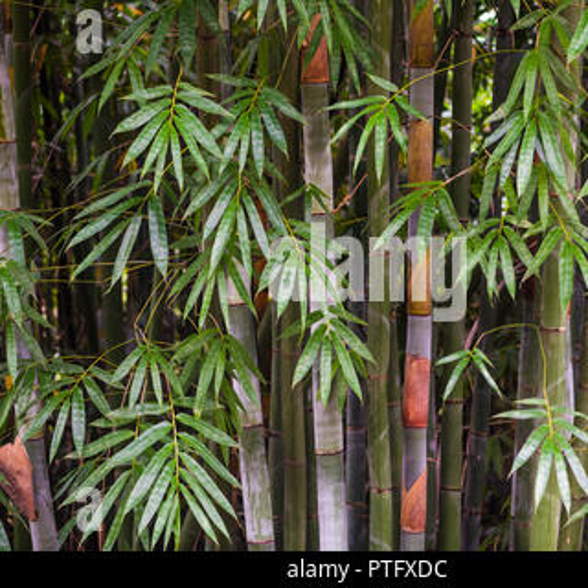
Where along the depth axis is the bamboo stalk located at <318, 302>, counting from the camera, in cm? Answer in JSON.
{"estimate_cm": 260.7}
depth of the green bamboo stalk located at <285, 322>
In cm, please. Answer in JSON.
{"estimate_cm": 277.9}
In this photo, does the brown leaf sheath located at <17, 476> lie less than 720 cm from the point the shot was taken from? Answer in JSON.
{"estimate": true}
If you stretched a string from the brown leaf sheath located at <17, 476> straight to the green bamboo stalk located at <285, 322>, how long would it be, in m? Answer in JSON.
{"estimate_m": 0.807}
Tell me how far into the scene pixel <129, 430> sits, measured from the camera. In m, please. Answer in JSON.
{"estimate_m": 2.607}
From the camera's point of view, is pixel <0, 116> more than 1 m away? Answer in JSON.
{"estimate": true}
